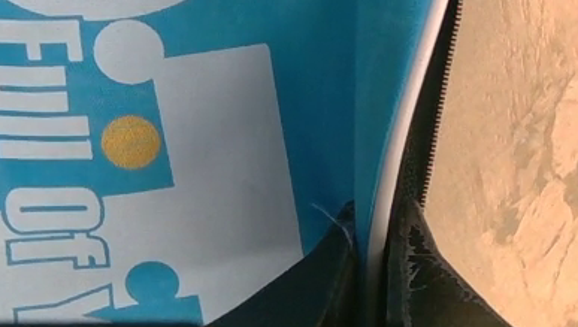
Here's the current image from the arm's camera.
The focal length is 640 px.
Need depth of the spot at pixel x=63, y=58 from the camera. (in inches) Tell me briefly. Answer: Roughly 6.7 inches from the viewpoint.
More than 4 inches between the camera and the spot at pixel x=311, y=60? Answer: yes
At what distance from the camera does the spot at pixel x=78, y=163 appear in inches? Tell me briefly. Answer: It's roughly 7.1 inches from the lens.
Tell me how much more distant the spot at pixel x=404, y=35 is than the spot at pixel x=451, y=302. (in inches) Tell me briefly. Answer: The spot at pixel x=404, y=35 is farther by 1.2 inches.
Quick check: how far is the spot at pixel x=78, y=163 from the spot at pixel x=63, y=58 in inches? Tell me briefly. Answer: approx 1.1 inches
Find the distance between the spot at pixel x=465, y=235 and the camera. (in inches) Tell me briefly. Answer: Estimated at 9.5 inches.
